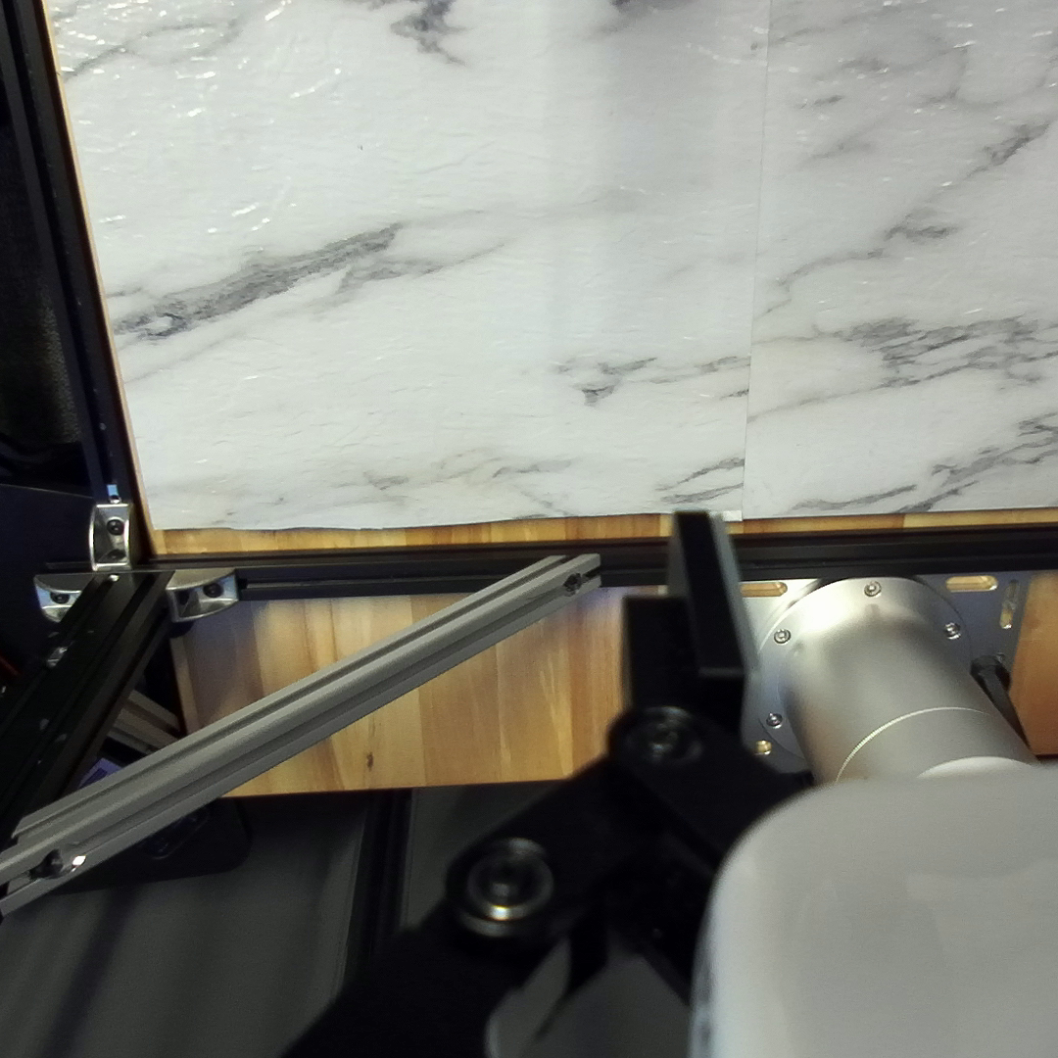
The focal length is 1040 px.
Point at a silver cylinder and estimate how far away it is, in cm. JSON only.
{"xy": [893, 714], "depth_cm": 46.4}
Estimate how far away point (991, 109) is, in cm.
47.4
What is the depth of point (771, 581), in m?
0.556
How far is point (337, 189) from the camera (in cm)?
46.8
